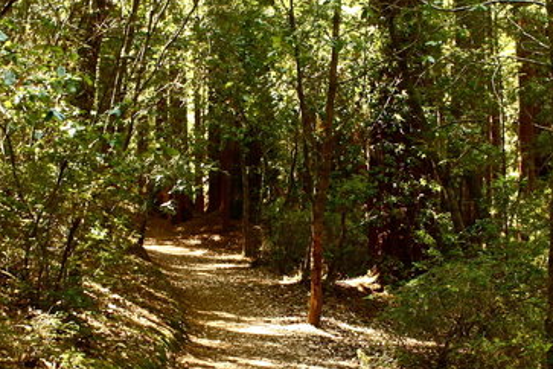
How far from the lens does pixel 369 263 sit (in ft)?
55.8

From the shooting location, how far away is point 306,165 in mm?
16045

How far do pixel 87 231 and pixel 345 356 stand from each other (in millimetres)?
4841

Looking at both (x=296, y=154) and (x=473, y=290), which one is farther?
(x=296, y=154)

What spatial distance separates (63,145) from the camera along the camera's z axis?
7.64 metres

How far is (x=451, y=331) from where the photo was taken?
31.8 feet

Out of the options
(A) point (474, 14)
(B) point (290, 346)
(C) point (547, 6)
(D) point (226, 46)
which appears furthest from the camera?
(D) point (226, 46)

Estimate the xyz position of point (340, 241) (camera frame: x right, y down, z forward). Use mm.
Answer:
(1354, 1235, 15960)

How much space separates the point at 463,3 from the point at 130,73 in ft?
20.4

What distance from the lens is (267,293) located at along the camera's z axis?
16.3m

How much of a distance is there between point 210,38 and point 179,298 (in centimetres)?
573

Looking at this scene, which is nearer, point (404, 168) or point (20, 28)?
point (20, 28)

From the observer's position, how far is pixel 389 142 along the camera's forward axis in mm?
14737

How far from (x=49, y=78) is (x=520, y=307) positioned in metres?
5.91

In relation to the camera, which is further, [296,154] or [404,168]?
[296,154]

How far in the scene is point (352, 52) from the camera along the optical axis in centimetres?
1392

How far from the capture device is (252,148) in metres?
22.7

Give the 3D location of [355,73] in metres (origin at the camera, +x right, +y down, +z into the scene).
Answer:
(1.47, -2.06, 14.33)

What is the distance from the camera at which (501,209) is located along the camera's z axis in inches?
525

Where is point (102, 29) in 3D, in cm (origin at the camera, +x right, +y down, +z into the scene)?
(-234, -207, 1010)

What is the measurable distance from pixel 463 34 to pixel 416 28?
6.99 ft

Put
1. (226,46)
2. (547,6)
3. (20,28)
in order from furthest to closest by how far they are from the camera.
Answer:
1. (226,46)
2. (20,28)
3. (547,6)

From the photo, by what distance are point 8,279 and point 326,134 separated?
6796mm
